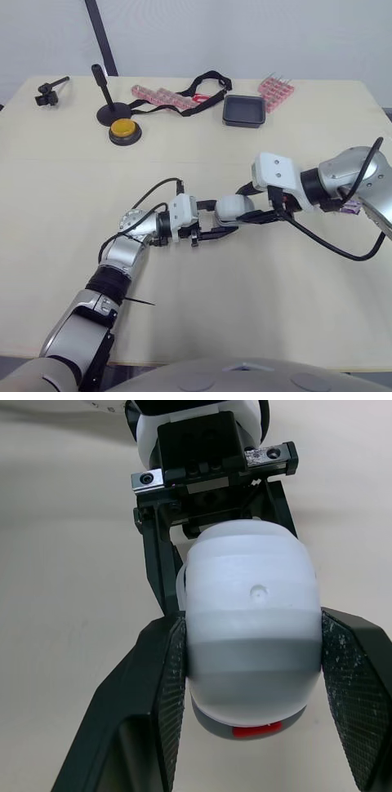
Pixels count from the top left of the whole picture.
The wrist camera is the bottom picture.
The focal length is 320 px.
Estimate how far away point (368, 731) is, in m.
0.065
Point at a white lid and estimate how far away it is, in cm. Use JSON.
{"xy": [248, 587], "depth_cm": 8.8}
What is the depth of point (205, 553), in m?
0.101
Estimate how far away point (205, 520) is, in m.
0.169
